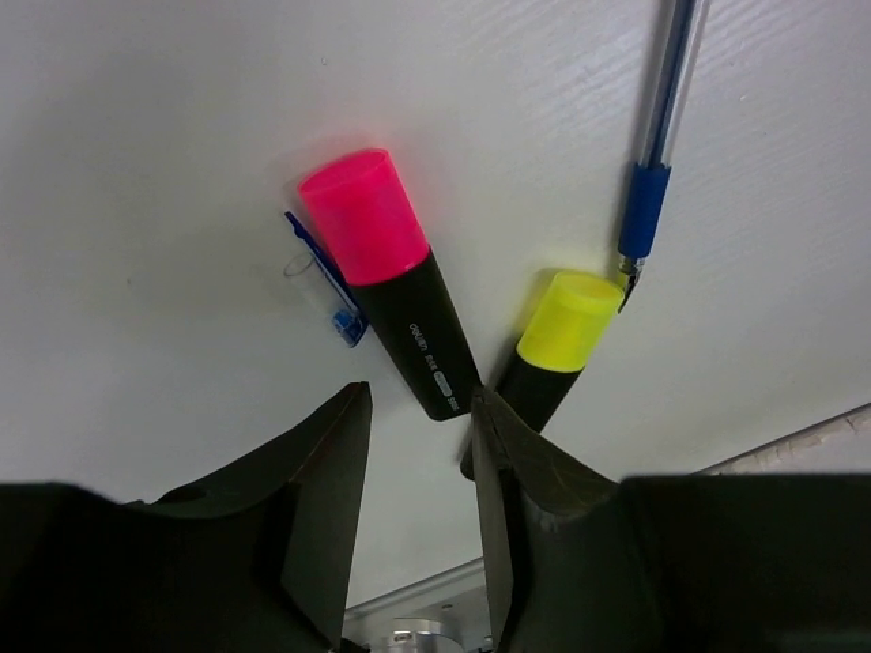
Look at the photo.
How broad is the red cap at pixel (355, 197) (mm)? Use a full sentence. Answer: To fit around the red cap at pixel (355, 197), the fingers should spread 25 mm.
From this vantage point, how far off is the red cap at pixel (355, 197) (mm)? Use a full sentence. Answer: The camera sees the red cap at pixel (355, 197) at a depth of 139 mm.
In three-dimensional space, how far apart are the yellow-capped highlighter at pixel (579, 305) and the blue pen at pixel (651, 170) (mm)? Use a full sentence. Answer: The distance from the yellow-capped highlighter at pixel (579, 305) to the blue pen at pixel (651, 170) is 46 mm.
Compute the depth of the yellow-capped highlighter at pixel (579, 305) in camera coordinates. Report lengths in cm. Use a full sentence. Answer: The yellow-capped highlighter at pixel (579, 305) has a depth from the camera of 17.3 cm.
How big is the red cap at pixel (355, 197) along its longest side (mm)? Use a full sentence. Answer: The estimated length of the red cap at pixel (355, 197) is 36 mm.
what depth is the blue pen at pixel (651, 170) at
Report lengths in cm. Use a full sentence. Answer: The estimated depth of the blue pen at pixel (651, 170) from the camera is 15.6 cm.
